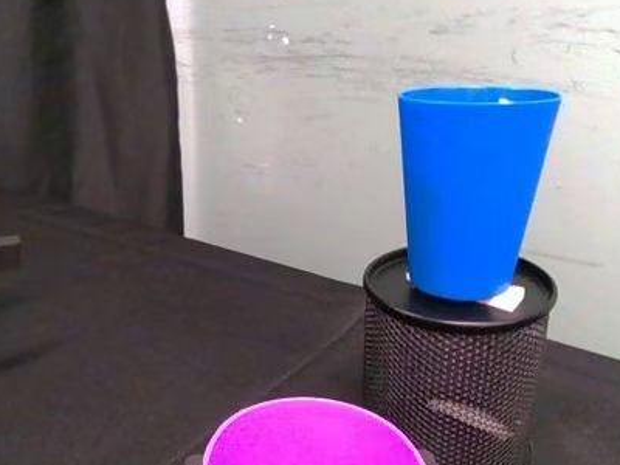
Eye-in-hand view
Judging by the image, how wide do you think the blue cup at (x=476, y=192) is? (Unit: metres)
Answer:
0.051 m
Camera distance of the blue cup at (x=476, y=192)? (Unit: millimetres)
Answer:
232 mm
